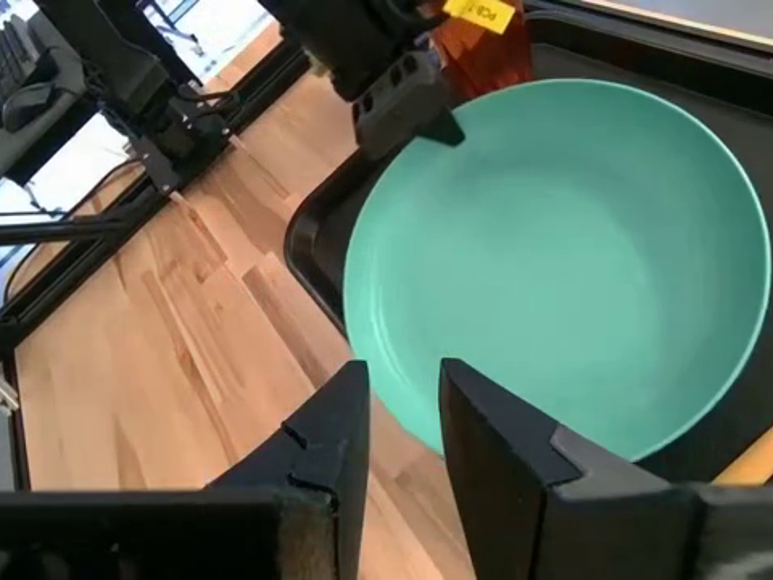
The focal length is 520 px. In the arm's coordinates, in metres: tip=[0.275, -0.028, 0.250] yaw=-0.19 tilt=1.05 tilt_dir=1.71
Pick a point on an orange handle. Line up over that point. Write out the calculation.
Orange handle: pixel (756, 466)
Going straight down, the gripper lands at: (598, 552)
Error right in the image ≈ 0.090 m
Error up in the image ≈ 0.035 m
Image right, in the arm's axes = (cos(yaw), sin(yaw)) = (cos(-0.19), sin(-0.19)) = (0.982, -0.189)
Image up, in the arm's axes = (-sin(yaw), cos(yaw)) = (0.189, 0.982)
Move = error right * image right + error up * image up = 0.090 * (0.982, -0.189) + 0.035 * (0.189, 0.982) = (0.095, 0.017) m
New position = tip + move = (0.275, -0.028) + (0.095, 0.017) = (0.370, -0.011) m
Length of the move = sqrt(0.095^2 + 0.017^2) = 0.097 m
Lined up to begin with (within 0.02 m)? 0.097 >= 0.02, so no
